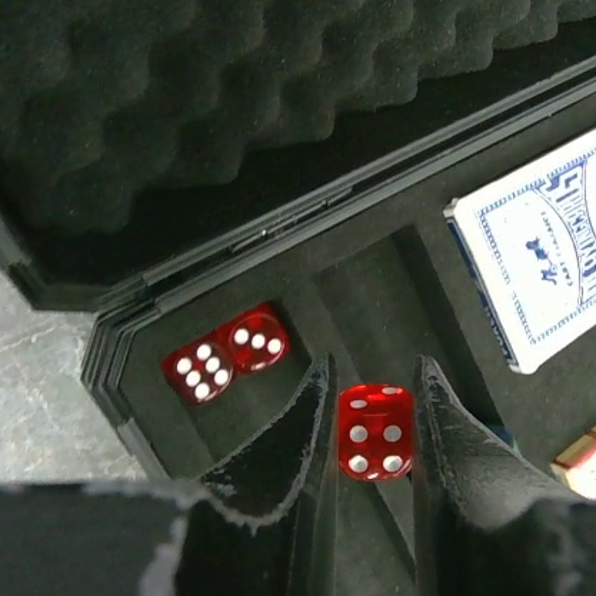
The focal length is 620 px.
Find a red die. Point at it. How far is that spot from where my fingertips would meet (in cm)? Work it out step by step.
Where the fingertips would meet: at (378, 371), depth ~ 14.9 cm
Red die: at (375, 416), depth ~ 11.7 cm
Ahead = object depth - fingertip depth = 11.7 - 14.9 = -3.2 cm
Right of the fingertips ~ 0.0 cm
Down from the fingertips ~ 0.5 cm
Straight-line distance = sqrt(ahead**2 + right**2 + down**2) = sqrt((-3.2)**2 + 0.0**2 + 0.5**2) = 3.2 cm
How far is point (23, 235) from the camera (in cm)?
14.0
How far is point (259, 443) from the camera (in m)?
0.090
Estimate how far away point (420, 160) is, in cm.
20.3
